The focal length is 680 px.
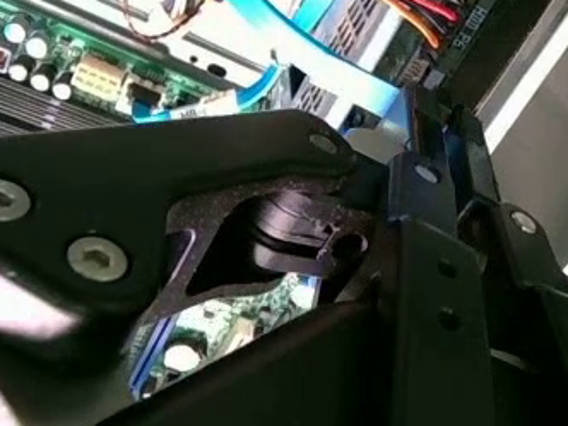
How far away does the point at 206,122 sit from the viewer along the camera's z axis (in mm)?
105

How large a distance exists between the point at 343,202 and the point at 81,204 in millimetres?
45

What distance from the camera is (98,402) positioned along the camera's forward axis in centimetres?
7.4

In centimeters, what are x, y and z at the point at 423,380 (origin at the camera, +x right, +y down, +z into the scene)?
(1.5, 1.8, 7.3)

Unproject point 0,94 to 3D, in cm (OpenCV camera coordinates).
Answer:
(-12.2, -5.2, 31.2)

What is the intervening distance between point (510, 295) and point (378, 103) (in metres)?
0.068

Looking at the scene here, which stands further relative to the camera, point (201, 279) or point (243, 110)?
point (243, 110)

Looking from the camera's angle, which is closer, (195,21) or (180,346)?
(195,21)

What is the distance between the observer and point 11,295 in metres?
0.071

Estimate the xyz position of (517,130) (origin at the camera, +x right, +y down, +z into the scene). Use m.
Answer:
(0.102, -0.036, 0.285)

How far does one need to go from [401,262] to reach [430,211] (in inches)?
0.81

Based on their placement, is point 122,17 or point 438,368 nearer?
point 438,368

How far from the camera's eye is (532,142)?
0.269m

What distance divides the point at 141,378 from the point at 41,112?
177 mm

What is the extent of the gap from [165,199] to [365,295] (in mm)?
31

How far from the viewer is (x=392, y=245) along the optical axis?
97 mm

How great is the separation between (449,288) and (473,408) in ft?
0.067

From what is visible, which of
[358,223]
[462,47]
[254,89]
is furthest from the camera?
[254,89]

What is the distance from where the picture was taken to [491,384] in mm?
76

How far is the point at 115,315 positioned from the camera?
72 millimetres

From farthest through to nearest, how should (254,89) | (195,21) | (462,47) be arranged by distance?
(195,21) → (254,89) → (462,47)

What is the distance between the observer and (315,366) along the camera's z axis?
80 millimetres

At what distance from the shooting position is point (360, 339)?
0.283 ft
